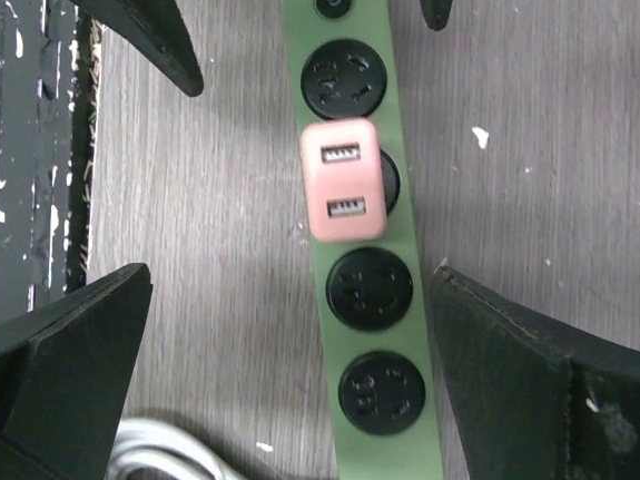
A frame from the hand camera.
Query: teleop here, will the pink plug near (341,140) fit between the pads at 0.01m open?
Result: Nope.
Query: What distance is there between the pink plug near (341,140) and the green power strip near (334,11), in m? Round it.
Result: 0.08m.
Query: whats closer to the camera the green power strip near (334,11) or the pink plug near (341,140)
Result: The pink plug.
